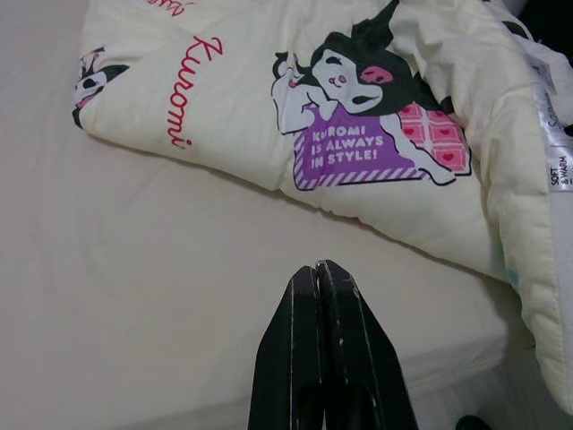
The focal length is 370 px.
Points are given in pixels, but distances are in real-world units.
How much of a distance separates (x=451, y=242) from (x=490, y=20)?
0.759 ft

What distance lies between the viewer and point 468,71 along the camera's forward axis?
0.359 m

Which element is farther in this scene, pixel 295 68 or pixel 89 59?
pixel 89 59

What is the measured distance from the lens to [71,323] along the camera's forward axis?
1.295ft

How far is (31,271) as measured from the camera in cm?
42.7

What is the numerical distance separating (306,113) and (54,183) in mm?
352

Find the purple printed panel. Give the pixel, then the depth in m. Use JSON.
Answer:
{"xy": [358, 152], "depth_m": 0.375}

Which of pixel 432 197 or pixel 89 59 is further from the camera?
pixel 89 59

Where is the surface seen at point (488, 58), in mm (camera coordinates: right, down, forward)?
(191, -150, 351)

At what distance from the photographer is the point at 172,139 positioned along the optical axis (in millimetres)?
439

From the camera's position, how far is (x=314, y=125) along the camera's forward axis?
1.270ft

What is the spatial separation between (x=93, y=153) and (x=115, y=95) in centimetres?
9.6

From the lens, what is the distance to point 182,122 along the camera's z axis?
425 mm

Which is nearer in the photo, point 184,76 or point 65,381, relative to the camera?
point 65,381

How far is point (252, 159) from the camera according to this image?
16.00 inches

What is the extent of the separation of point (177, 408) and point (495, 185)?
372 mm

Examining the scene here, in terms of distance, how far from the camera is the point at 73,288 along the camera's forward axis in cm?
41.4

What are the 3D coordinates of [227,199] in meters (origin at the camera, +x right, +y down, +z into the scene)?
(-0.075, -0.018, 0.443)
